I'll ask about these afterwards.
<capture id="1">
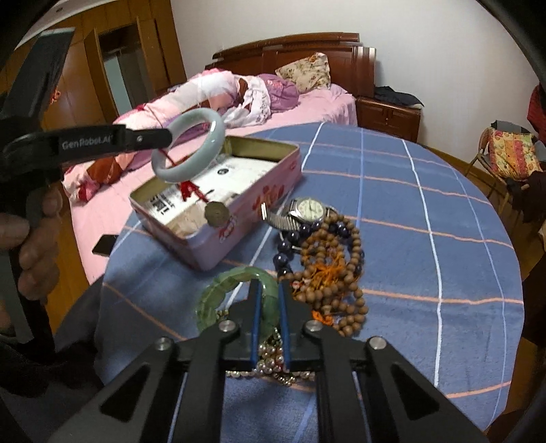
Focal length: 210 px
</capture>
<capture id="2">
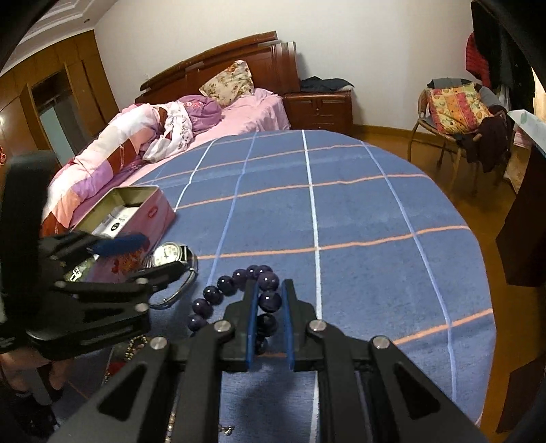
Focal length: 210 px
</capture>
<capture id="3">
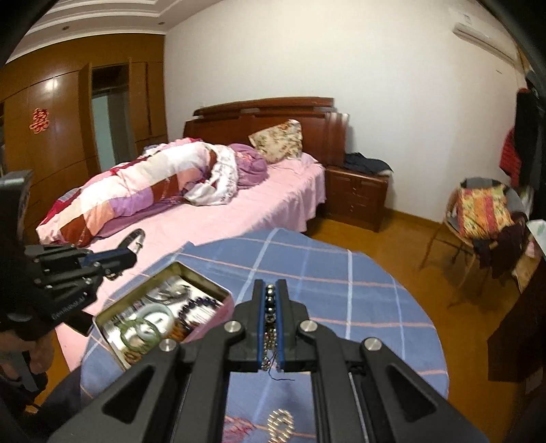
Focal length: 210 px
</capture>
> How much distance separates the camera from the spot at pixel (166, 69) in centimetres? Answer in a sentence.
In this image, the depth of the spot at pixel (166, 69) is roughly 222.2 cm.
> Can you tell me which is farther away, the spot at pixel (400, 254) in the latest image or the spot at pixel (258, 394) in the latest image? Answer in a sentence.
Between the spot at pixel (400, 254) in the latest image and the spot at pixel (258, 394) in the latest image, the greater distance from the camera belongs to the spot at pixel (400, 254) in the latest image.
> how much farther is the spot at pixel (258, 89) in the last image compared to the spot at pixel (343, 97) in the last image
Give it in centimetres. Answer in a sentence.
Relative to the camera, the spot at pixel (258, 89) in the last image is deeper than the spot at pixel (343, 97) in the last image by 33.1 cm.
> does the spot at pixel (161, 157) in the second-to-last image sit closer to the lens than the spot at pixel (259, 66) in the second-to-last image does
yes
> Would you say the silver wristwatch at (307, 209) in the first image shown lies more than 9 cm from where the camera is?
yes
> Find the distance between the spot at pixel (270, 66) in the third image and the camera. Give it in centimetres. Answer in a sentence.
The spot at pixel (270, 66) in the third image lies at roughly 166.5 cm from the camera.
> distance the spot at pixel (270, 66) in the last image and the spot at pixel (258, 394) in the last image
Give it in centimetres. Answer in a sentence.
The distance from the spot at pixel (270, 66) in the last image to the spot at pixel (258, 394) in the last image is 241.6 cm.
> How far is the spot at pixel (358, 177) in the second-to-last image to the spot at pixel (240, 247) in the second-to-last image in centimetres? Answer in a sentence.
The spot at pixel (358, 177) in the second-to-last image and the spot at pixel (240, 247) in the second-to-last image are 15.7 cm apart.
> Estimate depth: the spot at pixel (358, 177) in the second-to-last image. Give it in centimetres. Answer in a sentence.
Seen from the camera, the spot at pixel (358, 177) in the second-to-last image lies at a depth of 22.3 cm.
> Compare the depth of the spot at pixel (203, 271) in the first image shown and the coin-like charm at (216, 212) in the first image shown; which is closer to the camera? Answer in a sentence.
In the comparison between the spot at pixel (203, 271) in the first image shown and the coin-like charm at (216, 212) in the first image shown, the closer to the camera is the coin-like charm at (216, 212) in the first image shown.
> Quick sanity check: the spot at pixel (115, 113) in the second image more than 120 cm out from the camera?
yes
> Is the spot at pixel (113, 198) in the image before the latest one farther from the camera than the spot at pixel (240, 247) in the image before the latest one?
yes
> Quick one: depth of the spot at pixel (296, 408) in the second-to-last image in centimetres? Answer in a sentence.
The distance from the camera to the spot at pixel (296, 408) in the second-to-last image is 9.1 cm.
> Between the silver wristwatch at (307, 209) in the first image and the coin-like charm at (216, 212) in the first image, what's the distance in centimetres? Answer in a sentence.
The vector from the silver wristwatch at (307, 209) in the first image to the coin-like charm at (216, 212) in the first image has a length of 9.9 cm.
